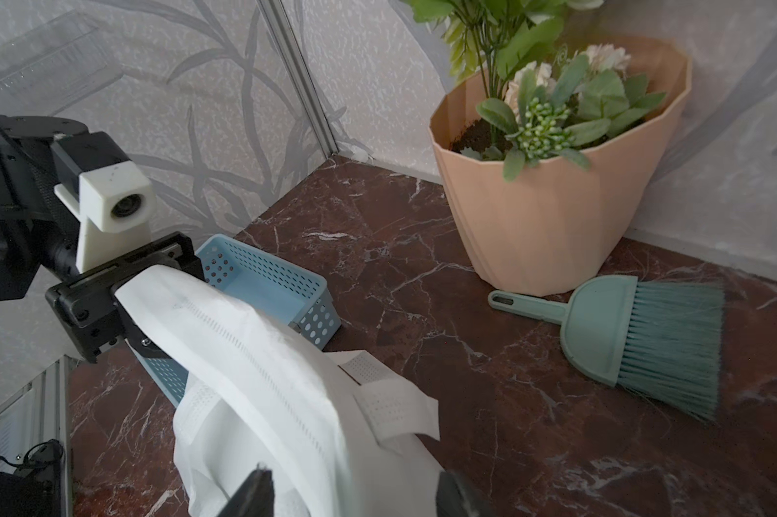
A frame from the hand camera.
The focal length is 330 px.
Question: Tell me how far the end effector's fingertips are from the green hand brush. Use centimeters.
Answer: 34.8

